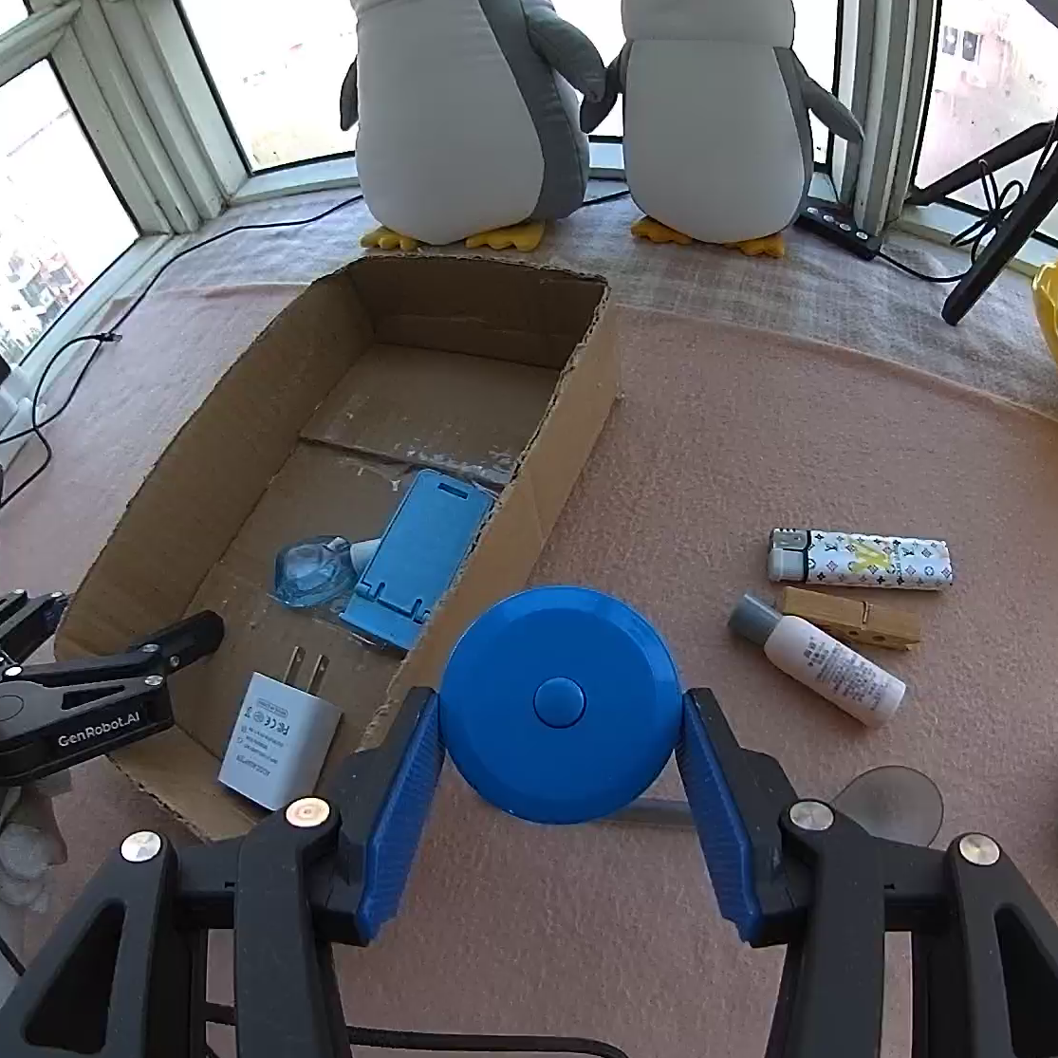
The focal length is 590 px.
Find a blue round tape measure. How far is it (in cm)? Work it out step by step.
Location: (557, 694)
Opposite edges: (439, 705), (680, 705)
Size in pixels = 680 - 439 = 241 px
Actual size ≈ 4.7 cm
Depth = focal length · actual size / size in pixels = 590 · 4.7 / 241 = 11.5 cm
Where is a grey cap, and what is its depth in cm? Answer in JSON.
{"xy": [752, 617], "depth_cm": 20.1}
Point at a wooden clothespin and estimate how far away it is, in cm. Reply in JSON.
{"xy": [858, 621], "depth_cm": 19.7}
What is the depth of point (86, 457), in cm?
33.7
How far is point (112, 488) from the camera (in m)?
0.31
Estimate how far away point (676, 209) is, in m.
0.32
